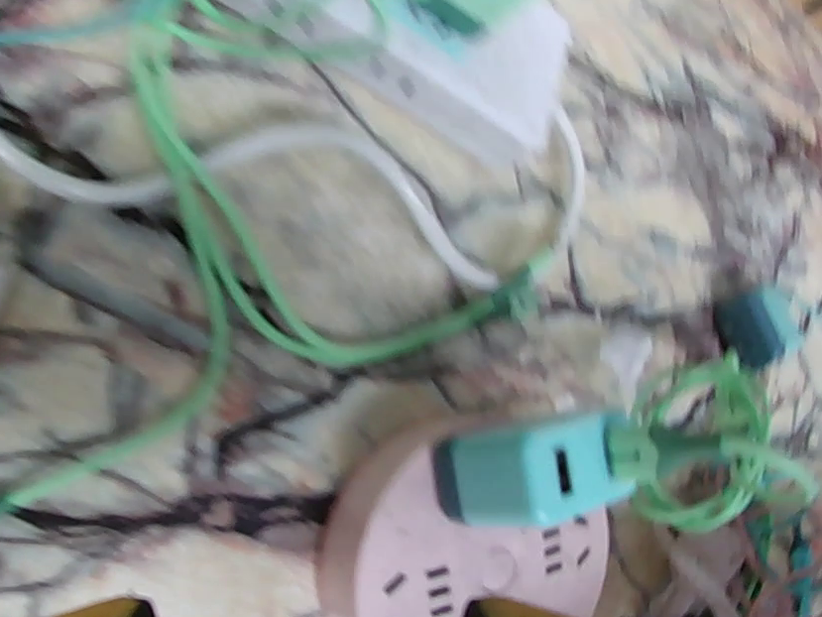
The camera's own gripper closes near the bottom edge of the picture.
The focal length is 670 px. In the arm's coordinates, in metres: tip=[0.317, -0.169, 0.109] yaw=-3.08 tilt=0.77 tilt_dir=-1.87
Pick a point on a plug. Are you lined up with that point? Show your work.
Plug: pixel (528, 471)
Going straight down, the gripper lands at: (167, 534)
Offset right in the image ≈ 0.072 m
Offset up in the image ≈ 0.019 m
Image right, in the arm's axes = (cos(yaw), sin(yaw)) = (cos(-3.08), sin(-3.08)) = (-0.998, -0.062)
Image up, in the arm's axes = (-sin(yaw), cos(yaw)) = (0.062, -0.998)
Move = offset right × image right + offset up × image up = 0.072 × (-0.998, -0.062) + 0.019 × (0.062, -0.998) = (-0.071, -0.023) m
Goal = tip + move = (0.317, -0.169) + (-0.071, -0.023) = (0.246, -0.192) m
Length of the move = √((-0.071)² + (-0.023)²) = 0.075 m
Lined up (within 0.02 m)? 0.075 ≥ 0.02, so no
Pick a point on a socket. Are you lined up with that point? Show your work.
Socket: pixel (469, 577)
Going straight down, the gripper lands at: (167, 534)
Offset right in the image ≈ 0.086 m
Offset up in the image ≈ -0.015 m
Image right, in the arm's axes = (cos(yaw), sin(yaw)) = (cos(-3.08), sin(-3.08)) = (-0.998, -0.062)
Image up, in the arm's axes = (-sin(yaw), cos(yaw)) = (0.062, -0.998)
Move = offset right × image right + offset up × image up = 0.086 × (-0.998, -0.062) + (-0.015) × (0.062, -0.998) = (-0.087, 0.010) m
Goal = tip + move = (0.317, -0.169) + (-0.087, 0.010) = (0.230, -0.159) m
Length of the move = √((-0.087)² + 0.010²) = 0.088 m
Lined up (within 0.02 m)? 0.088 ≥ 0.02, so no
